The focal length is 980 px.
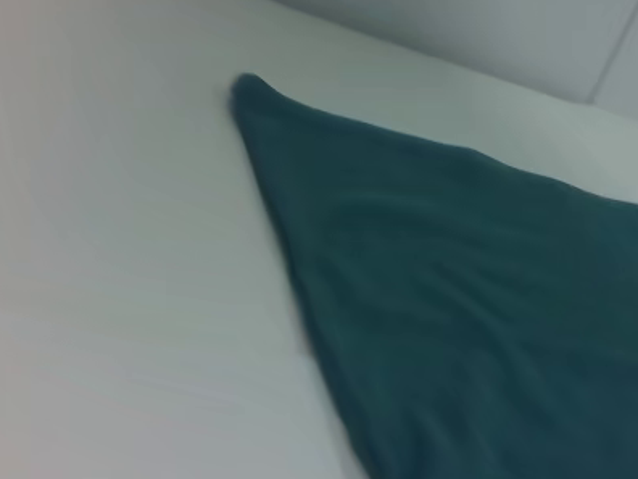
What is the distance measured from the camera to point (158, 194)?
462 mm

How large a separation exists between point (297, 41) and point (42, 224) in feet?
1.467

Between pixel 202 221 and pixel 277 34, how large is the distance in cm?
38.3

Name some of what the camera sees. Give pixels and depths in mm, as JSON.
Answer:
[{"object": "shirt", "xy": [550, 334], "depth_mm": 484}]

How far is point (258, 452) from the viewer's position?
12.64 inches

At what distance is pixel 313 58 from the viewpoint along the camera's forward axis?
30.54 inches

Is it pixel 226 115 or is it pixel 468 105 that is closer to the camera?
pixel 226 115

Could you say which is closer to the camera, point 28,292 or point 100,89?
point 28,292

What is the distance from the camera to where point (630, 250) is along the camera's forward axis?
643 mm

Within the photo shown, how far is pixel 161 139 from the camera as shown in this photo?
0.521 m

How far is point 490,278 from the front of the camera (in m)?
0.517

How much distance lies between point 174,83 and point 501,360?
0.282m

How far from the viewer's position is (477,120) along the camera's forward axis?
79.8cm

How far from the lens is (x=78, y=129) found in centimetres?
49.3

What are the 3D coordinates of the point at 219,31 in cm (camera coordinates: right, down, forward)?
(-7.5, -15.8, 74.7)

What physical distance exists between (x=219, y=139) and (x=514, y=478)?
0.274 m

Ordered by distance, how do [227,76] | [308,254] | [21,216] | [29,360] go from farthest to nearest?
[227,76]
[308,254]
[21,216]
[29,360]

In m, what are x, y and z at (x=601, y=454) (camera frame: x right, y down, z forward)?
(0.115, 0.087, 0.399)
